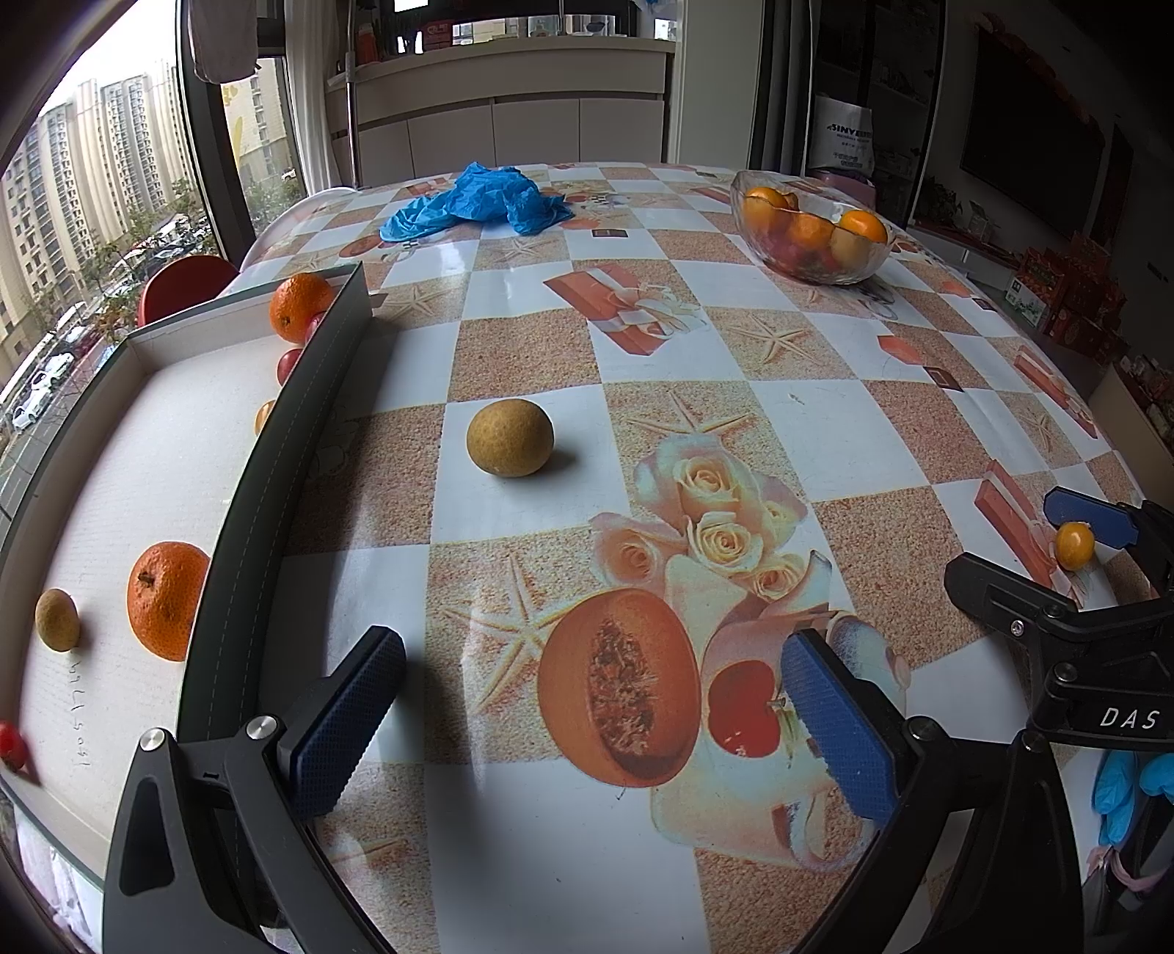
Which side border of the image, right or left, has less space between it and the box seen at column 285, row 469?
Left

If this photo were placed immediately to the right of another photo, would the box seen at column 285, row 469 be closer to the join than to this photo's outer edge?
Yes

